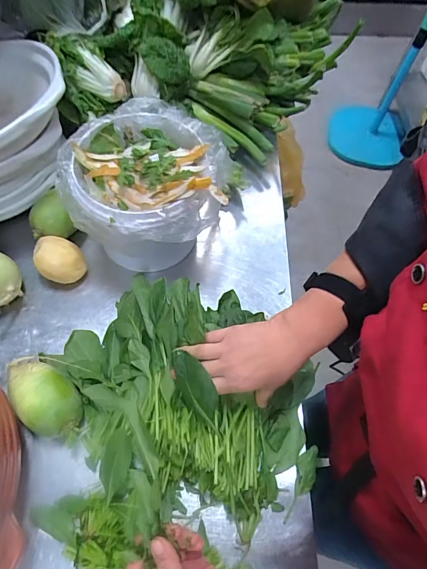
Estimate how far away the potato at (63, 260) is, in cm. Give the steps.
Endpoints: (33, 260), (85, 260)
Physical size ≈ 8.7 cm
Apparent size = 85 − 33 = 52 px
Focal length ≈ 370 px
Depth = focal length × physical size ÷ apparent size = 370 × 8.7 ÷ 52 = 61.9 cm
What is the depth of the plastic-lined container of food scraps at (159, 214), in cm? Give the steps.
Endpoints: (69, 139), (191, 250)
Physical size ≈ 26.0 cm
Apparent size = √((191 − 69)² + (250 − 139)²) = 165 px
Depth = focal length × physical size ÷ apparent size = 370 × 26.0 ÷ 165 = 58.3 cm
